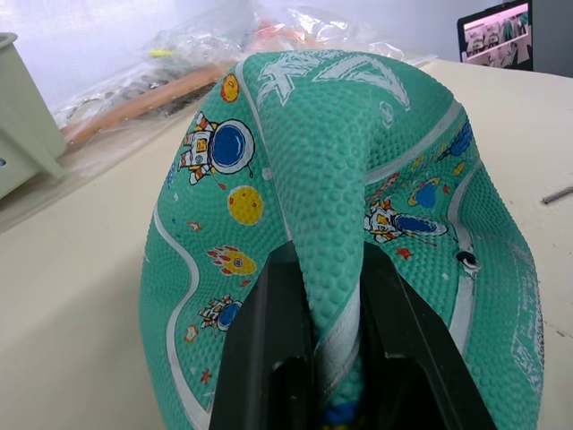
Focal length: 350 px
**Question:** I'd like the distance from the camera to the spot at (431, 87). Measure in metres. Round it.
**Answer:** It's about 0.12 m away.

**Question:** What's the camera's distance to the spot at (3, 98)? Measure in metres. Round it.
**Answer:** Approximately 0.29 m.

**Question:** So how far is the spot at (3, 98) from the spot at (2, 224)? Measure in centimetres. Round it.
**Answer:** The distance is about 11 cm.

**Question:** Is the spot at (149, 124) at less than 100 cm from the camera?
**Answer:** Yes.

